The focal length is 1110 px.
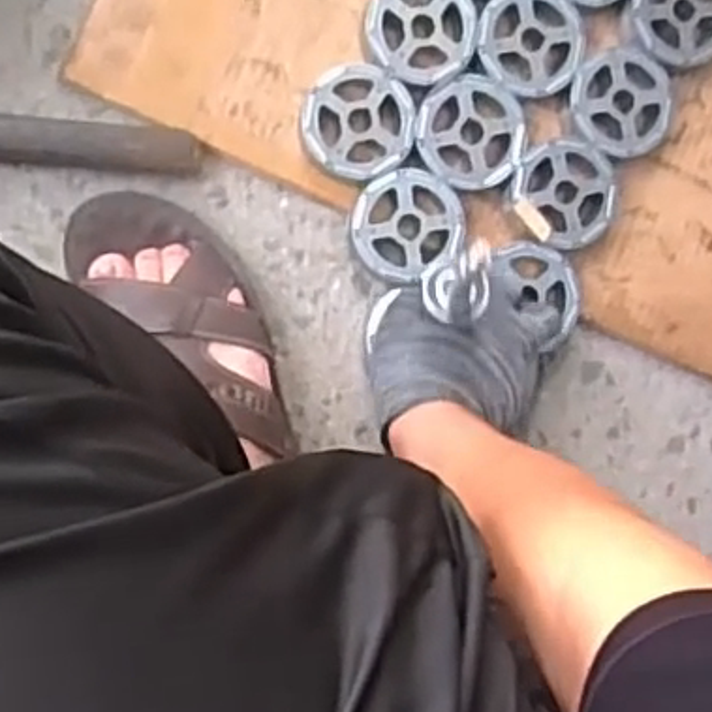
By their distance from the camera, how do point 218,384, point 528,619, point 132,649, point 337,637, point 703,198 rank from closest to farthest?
point 132,649 < point 337,637 < point 528,619 < point 218,384 < point 703,198

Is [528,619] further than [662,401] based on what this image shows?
No

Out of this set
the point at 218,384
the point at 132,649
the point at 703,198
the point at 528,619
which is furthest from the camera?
the point at 703,198

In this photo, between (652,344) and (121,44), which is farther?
(652,344)

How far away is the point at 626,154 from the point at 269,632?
1.811 ft

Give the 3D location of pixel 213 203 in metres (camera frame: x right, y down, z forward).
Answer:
(-0.098, -0.105, 0.762)

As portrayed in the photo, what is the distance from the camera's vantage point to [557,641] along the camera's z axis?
1.420 feet

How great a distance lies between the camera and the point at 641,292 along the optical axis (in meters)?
0.82

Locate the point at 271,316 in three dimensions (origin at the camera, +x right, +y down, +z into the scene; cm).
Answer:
(-5.9, -2.8, 77.7)

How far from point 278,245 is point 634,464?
307 millimetres

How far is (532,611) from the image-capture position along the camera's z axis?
44.5cm

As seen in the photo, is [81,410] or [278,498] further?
[278,498]

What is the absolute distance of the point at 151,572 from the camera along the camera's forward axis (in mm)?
323

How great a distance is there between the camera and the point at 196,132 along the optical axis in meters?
0.76

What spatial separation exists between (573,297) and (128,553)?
0.52 metres

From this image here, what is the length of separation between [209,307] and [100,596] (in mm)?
420

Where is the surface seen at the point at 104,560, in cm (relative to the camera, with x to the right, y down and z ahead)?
(-7.1, 5.8, 31.6)

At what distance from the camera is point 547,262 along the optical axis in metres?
0.78

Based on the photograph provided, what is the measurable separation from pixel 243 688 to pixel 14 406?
0.355ft

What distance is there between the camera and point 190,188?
757 millimetres

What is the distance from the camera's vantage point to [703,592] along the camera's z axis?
0.39 meters

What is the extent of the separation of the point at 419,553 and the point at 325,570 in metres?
0.05

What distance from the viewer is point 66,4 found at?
29.38 inches
